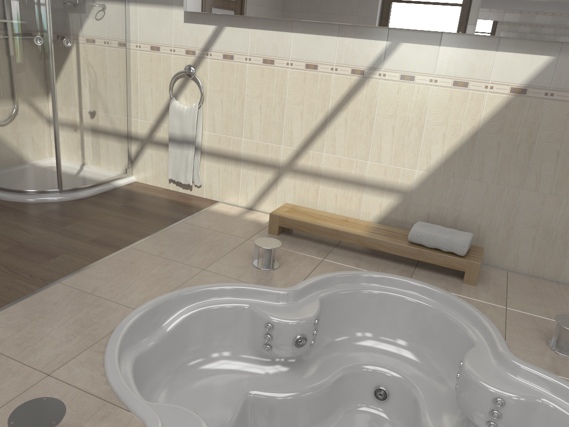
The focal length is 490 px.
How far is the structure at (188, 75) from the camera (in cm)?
349.9
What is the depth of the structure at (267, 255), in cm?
272.9
